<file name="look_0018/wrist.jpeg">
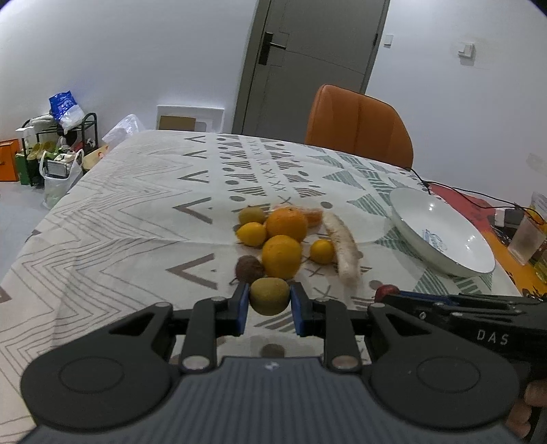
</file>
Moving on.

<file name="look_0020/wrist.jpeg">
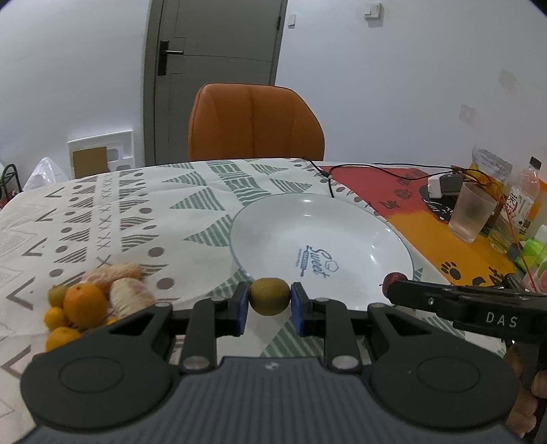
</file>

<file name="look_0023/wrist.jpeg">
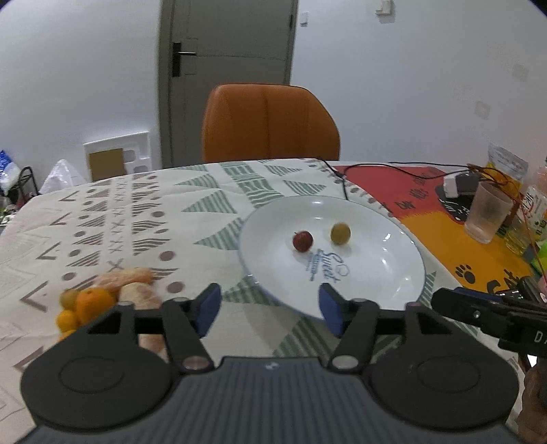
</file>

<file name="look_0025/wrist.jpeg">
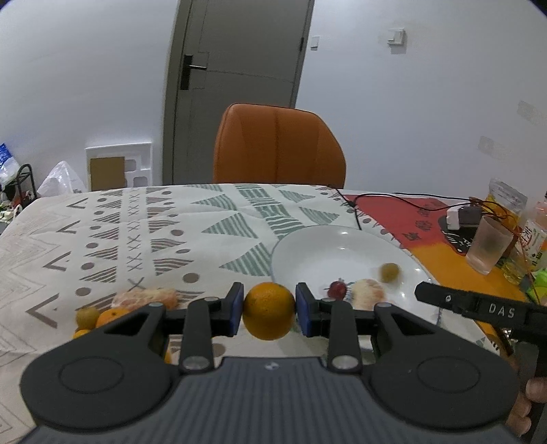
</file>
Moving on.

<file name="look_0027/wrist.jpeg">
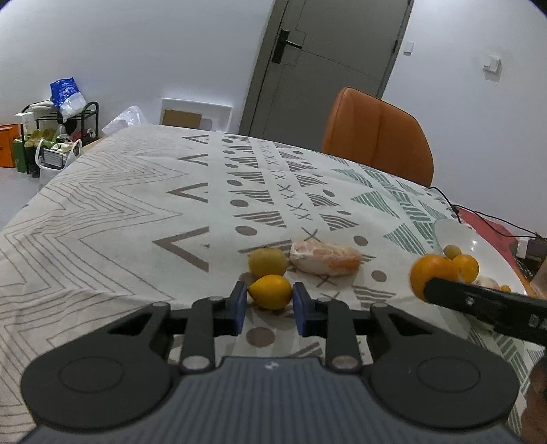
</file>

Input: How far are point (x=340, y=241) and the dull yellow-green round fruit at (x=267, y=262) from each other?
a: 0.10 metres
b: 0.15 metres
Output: a: 0.10 metres
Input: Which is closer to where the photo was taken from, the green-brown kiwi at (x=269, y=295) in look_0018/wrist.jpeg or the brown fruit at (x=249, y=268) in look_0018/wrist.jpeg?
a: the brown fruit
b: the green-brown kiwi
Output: b: the green-brown kiwi
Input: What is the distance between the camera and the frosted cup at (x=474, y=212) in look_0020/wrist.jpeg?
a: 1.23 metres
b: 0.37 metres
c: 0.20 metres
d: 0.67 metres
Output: b: 0.37 metres
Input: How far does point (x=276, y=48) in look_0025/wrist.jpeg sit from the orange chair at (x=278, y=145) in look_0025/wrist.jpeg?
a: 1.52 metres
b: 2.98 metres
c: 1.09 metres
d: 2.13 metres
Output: c: 1.09 metres
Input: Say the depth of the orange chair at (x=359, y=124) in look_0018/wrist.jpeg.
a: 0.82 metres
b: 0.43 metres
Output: a: 0.82 metres
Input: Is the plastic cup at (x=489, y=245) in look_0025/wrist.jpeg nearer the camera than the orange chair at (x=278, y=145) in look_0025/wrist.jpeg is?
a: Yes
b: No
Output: a: Yes
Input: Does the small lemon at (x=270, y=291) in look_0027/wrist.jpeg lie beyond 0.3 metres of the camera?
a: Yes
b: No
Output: b: No
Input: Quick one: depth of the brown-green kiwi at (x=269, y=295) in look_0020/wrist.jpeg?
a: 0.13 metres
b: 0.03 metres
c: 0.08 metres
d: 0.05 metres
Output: a: 0.13 metres
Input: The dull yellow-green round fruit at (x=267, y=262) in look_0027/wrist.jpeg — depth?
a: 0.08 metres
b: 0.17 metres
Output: b: 0.17 metres
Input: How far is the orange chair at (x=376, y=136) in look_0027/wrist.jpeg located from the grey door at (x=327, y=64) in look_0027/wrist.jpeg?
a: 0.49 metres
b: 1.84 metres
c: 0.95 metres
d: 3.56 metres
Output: c: 0.95 metres
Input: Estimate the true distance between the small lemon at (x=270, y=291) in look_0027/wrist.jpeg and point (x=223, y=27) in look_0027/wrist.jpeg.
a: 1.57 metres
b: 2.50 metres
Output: a: 1.57 metres
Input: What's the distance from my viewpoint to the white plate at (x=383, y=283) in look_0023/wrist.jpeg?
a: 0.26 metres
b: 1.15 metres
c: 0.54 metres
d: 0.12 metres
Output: a: 0.26 metres
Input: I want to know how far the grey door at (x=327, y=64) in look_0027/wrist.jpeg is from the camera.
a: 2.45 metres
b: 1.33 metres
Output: b: 1.33 metres
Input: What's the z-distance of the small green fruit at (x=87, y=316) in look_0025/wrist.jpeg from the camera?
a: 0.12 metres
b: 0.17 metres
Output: b: 0.17 metres
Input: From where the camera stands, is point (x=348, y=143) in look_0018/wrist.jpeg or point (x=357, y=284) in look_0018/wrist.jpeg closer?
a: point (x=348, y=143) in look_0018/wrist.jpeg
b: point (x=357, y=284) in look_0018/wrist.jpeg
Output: b: point (x=357, y=284) in look_0018/wrist.jpeg
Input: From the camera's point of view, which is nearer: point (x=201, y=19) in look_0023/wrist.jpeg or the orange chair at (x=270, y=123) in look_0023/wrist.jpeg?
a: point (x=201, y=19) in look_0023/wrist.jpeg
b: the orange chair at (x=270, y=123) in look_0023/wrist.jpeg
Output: b: the orange chair at (x=270, y=123) in look_0023/wrist.jpeg
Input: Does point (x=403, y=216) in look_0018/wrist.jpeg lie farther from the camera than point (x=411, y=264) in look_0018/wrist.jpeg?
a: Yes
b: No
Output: a: Yes
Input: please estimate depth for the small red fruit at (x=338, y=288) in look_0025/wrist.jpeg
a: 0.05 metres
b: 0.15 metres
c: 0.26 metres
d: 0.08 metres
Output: c: 0.26 metres
